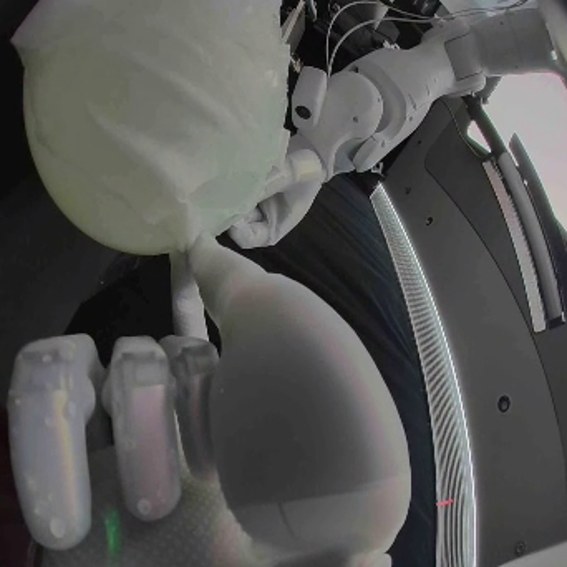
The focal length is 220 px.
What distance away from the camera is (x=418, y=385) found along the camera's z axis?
1.290 m

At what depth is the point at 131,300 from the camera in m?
0.500

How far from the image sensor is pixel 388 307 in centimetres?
148.5

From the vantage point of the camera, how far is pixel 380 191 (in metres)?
2.504

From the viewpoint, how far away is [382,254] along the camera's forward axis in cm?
187.4

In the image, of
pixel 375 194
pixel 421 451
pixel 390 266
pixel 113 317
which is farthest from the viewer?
pixel 375 194

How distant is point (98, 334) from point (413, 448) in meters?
1.443

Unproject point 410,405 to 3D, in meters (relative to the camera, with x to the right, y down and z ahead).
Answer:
(0.762, 0.529, 1.140)

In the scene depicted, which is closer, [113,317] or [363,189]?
[113,317]

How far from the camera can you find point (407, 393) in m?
1.168

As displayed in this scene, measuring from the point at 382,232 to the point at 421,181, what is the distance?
58.5 centimetres

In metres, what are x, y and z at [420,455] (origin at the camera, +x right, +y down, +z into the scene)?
(0.803, 0.712, 0.999)

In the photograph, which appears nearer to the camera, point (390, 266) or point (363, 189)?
point (390, 266)

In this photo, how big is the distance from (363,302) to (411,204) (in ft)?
4.133

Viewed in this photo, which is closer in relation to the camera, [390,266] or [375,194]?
[390,266]

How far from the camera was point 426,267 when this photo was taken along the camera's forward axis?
164.1 centimetres

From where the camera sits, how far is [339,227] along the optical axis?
1.576 metres

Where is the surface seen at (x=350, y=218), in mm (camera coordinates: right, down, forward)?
(557, -430, 1813)

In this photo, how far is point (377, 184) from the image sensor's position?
8.458 feet

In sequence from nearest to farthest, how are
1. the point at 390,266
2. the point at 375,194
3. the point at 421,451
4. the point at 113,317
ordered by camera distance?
the point at 113,317 → the point at 421,451 → the point at 390,266 → the point at 375,194

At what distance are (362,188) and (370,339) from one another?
1879 millimetres

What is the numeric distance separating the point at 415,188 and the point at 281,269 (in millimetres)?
1836

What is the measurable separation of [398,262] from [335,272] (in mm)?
998
